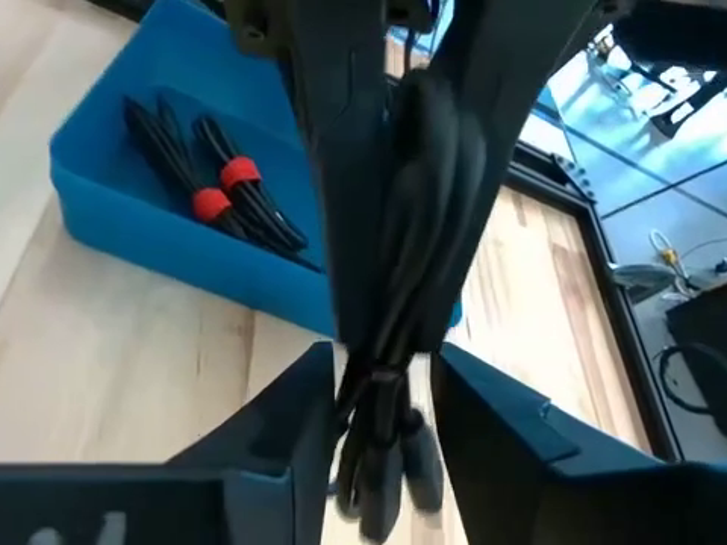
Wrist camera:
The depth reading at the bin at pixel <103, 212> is 25.4 cm.
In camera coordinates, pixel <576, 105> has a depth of 334.3 cm.
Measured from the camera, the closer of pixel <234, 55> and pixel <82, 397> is pixel <82, 397>.
